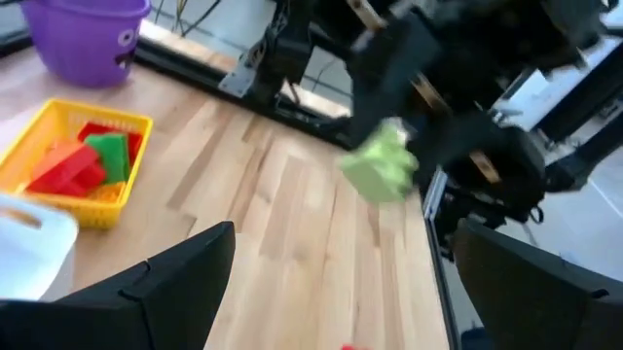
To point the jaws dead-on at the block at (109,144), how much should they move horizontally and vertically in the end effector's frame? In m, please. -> left: 0.242 m / down: 0.029 m
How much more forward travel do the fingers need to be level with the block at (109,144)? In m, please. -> 0.246 m
